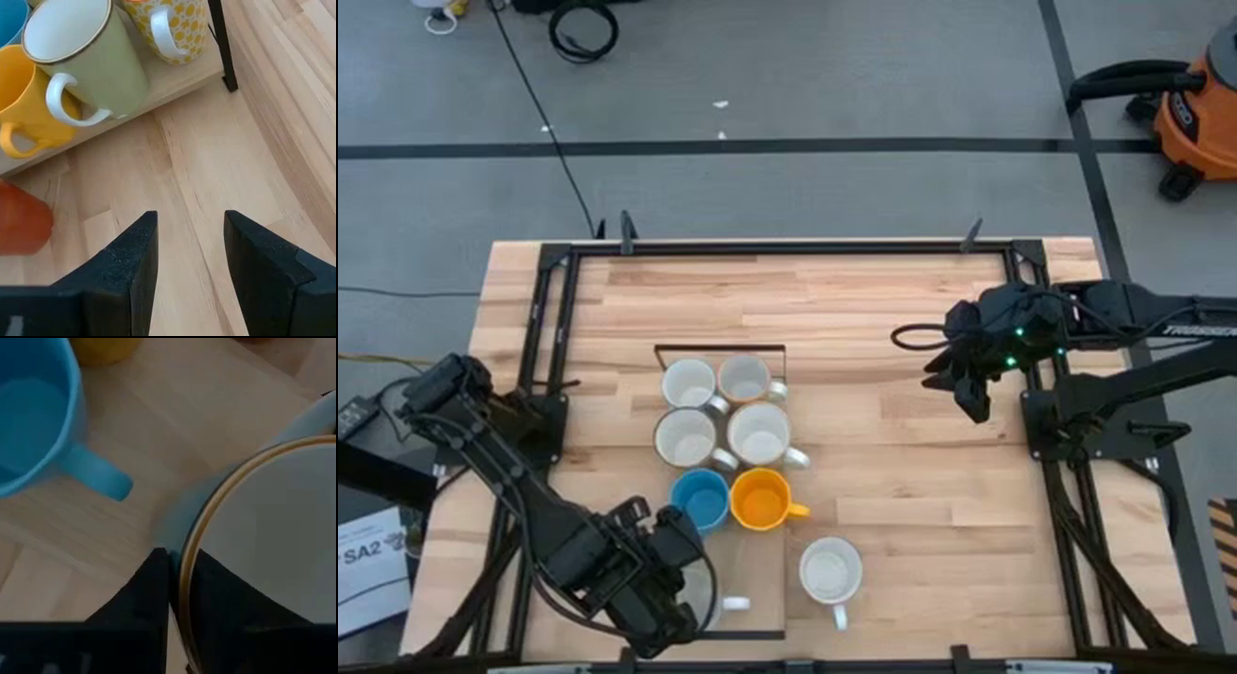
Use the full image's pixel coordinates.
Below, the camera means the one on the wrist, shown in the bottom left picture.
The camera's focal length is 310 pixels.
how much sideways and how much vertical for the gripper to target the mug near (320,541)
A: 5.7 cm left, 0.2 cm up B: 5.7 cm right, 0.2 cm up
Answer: B: 5.7 cm right, 0.2 cm up
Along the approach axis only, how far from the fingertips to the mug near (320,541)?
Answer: 1.4 cm
